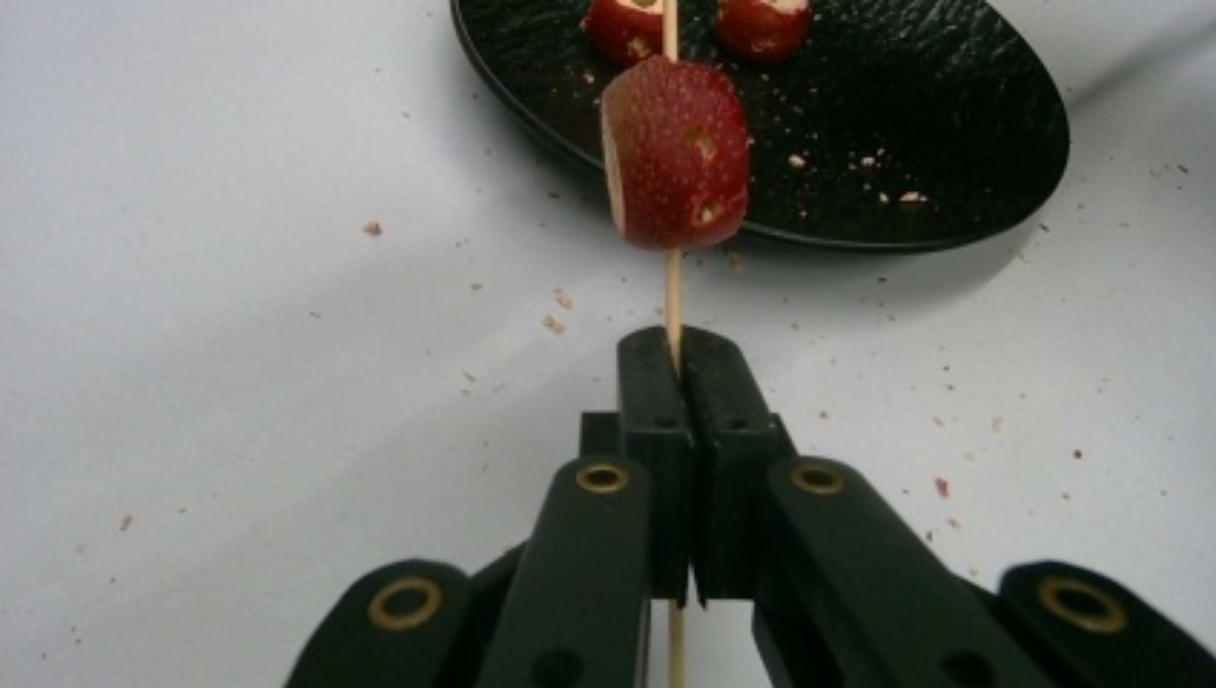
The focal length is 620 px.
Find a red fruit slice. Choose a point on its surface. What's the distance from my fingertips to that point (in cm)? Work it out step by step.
Where the fingertips would meet: at (661, 385), depth: about 11.4 cm
Red fruit slice: at (672, 121), depth: about 7.8 cm
Forward = object depth - fingertip depth = 7.8 - 11.4 = -3.6 cm
Right of the fingertips: about -0.2 cm
Down from the fingertips: about -3.5 cm
Distance = sqrt(forward^2 + right^2 + down^2) = sqrt((-3.6)^2 + (-0.2)^2 + (-3.5)^2) = 5.0 cm
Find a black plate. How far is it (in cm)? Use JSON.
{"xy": [913, 107], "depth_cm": 21.7}
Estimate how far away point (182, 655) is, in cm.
10.5
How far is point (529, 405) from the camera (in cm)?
14.1
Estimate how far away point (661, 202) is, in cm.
8.2
